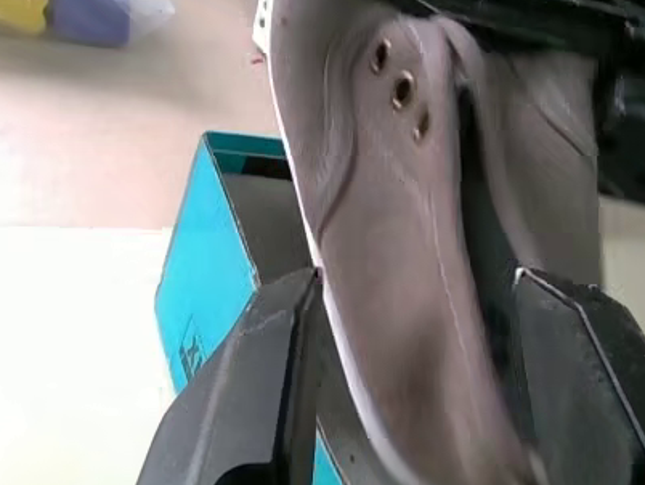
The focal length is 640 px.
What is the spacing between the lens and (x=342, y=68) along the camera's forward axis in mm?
147

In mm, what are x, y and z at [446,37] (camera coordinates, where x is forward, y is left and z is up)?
(132, -26, 43)

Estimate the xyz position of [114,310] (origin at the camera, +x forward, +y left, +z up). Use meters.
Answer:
(0.275, 0.088, -0.029)

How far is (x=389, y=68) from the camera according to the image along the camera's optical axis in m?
0.139

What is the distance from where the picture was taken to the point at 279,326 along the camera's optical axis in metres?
0.078

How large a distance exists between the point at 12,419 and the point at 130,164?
17.3 centimetres

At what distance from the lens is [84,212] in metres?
0.316

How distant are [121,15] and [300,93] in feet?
1.090

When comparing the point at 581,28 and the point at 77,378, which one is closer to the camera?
the point at 581,28

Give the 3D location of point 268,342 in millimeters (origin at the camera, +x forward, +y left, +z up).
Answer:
(75, 6, -12)

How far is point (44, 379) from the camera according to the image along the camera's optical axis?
23.8 cm

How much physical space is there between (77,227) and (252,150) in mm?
119

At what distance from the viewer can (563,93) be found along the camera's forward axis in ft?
0.427

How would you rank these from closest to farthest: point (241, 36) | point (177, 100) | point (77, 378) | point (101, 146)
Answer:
point (77, 378), point (101, 146), point (177, 100), point (241, 36)

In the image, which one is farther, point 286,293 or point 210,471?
point 286,293

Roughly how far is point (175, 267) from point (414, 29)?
6.11 inches

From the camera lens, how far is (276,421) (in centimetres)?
6.5

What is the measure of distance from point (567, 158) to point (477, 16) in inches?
1.38

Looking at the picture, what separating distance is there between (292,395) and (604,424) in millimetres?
34

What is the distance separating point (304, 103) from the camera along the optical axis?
148mm

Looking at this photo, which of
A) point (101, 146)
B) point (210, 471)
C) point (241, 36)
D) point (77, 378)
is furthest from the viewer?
point (241, 36)

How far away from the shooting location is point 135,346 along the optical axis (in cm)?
26.4
